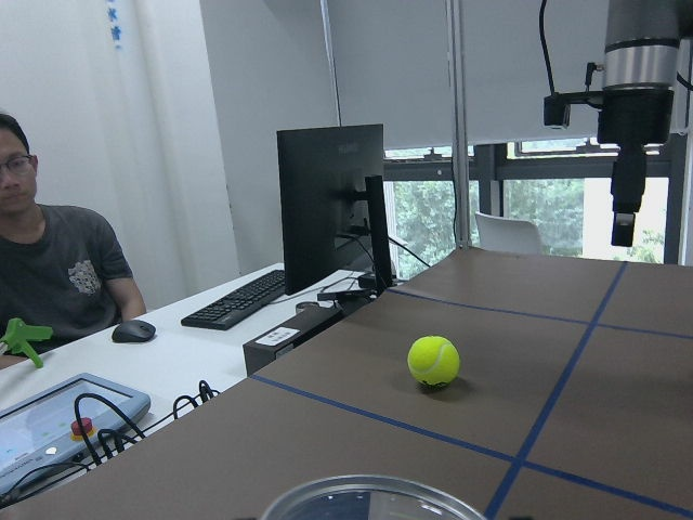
Prompt: Is the point at (164, 35) further back in the scene than the point at (479, 484)? Write 1 for yes and 0 for no.
Response: 1

Prompt: What distance is the point at (482, 342) from the camera at, in inches?
Response: 31.2 inches

Prompt: How far is the point at (91, 296) from the point at (327, 353), in inches?
Response: 37.6 inches

Prompt: Need depth of the point at (230, 132) from the camera. (Unit: inches)
Response: 90.0 inches

